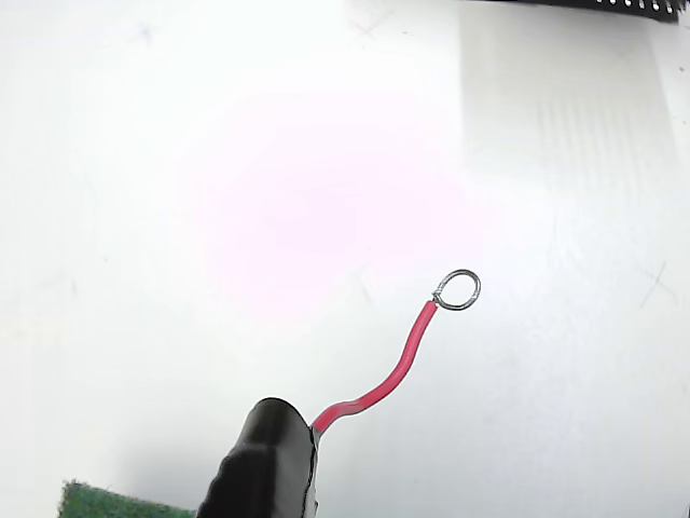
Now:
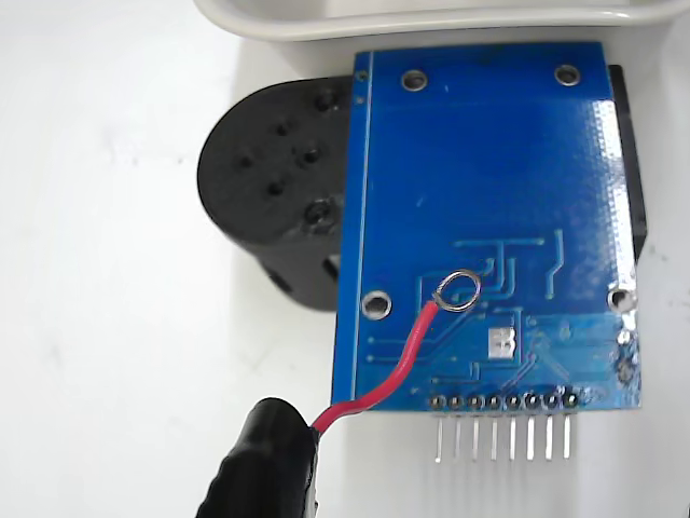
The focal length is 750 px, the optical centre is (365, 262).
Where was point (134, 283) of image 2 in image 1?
out of view
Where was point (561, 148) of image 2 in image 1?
out of view
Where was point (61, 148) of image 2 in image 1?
out of view
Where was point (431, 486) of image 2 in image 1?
[565, 118]
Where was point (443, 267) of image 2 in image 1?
out of view
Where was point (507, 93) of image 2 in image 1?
out of view
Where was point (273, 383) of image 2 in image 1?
[408, 37]
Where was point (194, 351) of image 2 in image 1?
[325, 16]
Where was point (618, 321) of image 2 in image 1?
out of view
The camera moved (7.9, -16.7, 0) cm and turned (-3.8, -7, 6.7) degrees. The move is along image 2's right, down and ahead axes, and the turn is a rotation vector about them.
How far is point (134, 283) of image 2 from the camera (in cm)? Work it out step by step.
In image 1: out of view, so can't triangulate
Estimated depth ≈ 32.7 cm
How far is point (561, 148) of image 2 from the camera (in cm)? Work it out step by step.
In image 1: out of view, so can't triangulate
Estimated depth ≈ 21.6 cm
